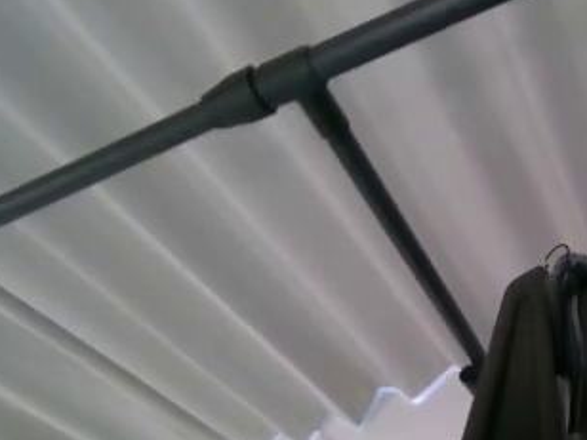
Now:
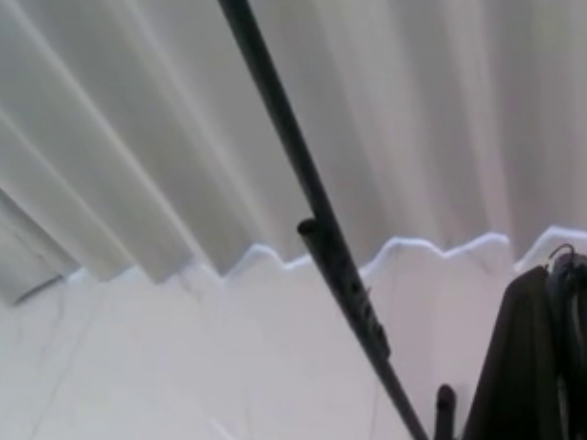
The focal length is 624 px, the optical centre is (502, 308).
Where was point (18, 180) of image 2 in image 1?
[173, 383]
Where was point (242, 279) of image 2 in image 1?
[377, 422]
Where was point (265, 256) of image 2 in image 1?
[392, 396]
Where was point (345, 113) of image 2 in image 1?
[440, 246]
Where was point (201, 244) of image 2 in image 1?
[332, 400]
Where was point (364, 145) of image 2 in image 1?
[463, 270]
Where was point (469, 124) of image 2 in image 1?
[556, 224]
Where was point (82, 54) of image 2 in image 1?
[211, 262]
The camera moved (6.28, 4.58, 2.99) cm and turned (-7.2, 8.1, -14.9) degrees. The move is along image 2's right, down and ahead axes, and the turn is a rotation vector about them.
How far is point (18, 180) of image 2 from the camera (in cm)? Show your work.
In image 1: (173, 383)
Lens distortion: too large to triangulate
Estimated depth ≈ 134.6 cm
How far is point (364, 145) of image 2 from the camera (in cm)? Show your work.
In image 1: (463, 270)
Lens distortion: small
Corrected for the turn = (463, 270) rotated by (7.2, -8.1, 14.9) degrees = (395, 169)
Disparity in x = 395 - 364 = 31 px
Pixels from centre = 395 - 502 = -107 px
Depth = (focal length * move right - pixels from centre * move ahead) / disparity = (624 * 6.28 - (-107) * 2.99) / 31 = (3918.72 - (-319.93)) / 31 = 4238.65 / 31 = 136.7 cm
